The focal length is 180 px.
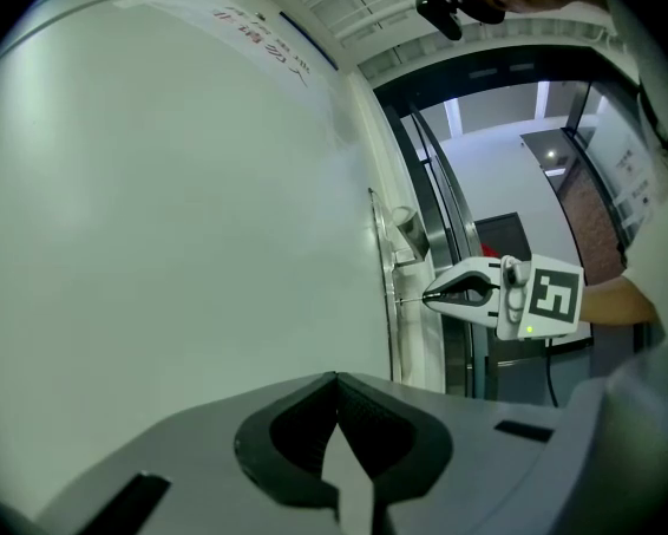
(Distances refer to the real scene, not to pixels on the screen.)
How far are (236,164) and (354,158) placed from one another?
0.805 ft

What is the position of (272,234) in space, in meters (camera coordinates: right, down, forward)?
(-0.040, -0.022, 0.112)

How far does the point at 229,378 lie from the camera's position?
6.7cm

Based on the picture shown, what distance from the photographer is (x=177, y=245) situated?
0.210ft

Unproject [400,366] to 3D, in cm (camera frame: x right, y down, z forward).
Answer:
(9.5, 14.0, 22.1)

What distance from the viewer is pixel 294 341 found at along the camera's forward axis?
0.106 metres

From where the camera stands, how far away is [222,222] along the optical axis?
3.34 inches

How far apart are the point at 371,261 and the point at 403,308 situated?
101 millimetres

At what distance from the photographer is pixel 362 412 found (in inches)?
2.75

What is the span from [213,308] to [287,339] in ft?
0.157

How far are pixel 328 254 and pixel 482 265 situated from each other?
8.17 inches

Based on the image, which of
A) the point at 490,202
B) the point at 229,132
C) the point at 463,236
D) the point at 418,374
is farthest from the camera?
the point at 490,202

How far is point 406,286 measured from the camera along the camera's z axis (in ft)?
1.012

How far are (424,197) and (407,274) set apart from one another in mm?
521

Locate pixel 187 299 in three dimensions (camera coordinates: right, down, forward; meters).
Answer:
(-0.063, 0.013, 0.063)

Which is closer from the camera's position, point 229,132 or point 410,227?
point 229,132

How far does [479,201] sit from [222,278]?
3.997m

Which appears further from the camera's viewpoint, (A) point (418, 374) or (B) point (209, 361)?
(A) point (418, 374)

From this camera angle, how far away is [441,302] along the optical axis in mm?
216

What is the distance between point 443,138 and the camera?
3173mm

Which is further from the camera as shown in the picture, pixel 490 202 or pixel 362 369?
pixel 490 202

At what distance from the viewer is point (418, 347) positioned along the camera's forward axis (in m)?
0.273

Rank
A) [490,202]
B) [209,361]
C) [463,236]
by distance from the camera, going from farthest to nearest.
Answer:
[490,202] → [463,236] → [209,361]
